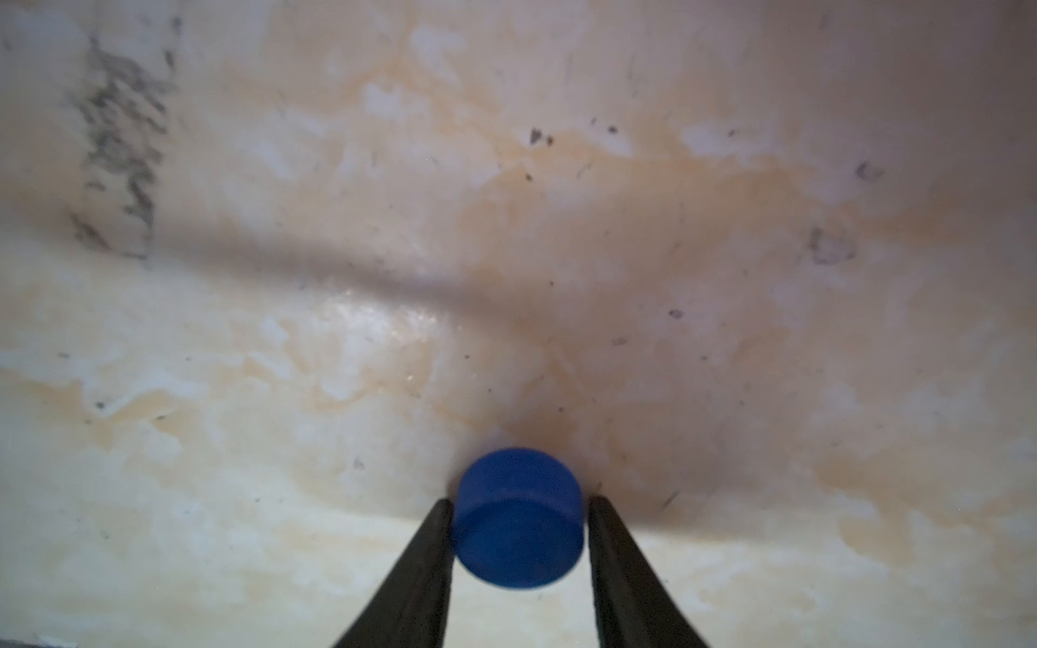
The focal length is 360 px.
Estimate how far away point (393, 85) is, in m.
0.063
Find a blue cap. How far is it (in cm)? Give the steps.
Pixel: (516, 532)
Edge pixels: (454, 516), (583, 519)
Apparent size = √((583 − 454)² + (519 − 516)²) = 129 px
Physical size ≈ 3.0 cm
Distance = focal length × physical size ÷ apparent size = 360 × 3.0 ÷ 129 = 8.4 cm
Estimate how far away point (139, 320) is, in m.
0.081
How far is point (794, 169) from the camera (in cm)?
6.7
